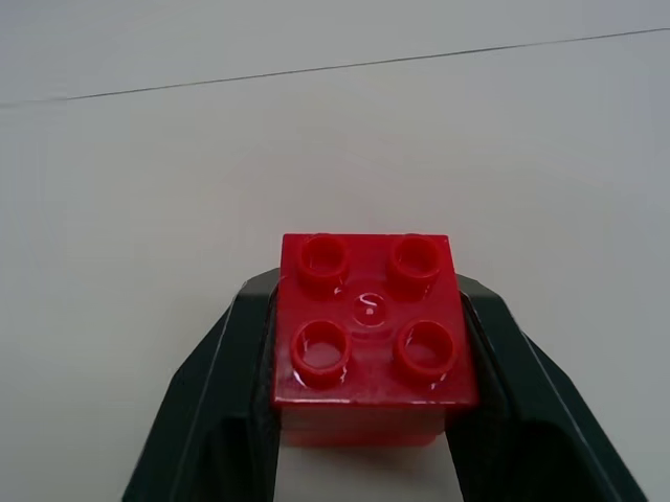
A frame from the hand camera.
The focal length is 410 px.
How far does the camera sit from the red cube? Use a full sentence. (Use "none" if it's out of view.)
In this image, the depth of the red cube is roughly 0.068 metres.
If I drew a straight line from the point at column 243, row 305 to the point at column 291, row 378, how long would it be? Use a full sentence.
The estimated distance from the point at column 291, row 378 to the point at column 243, row 305 is 0.015 metres.
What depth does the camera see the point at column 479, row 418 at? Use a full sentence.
Looking through the camera, the point at column 479, row 418 is about 0.063 metres away.
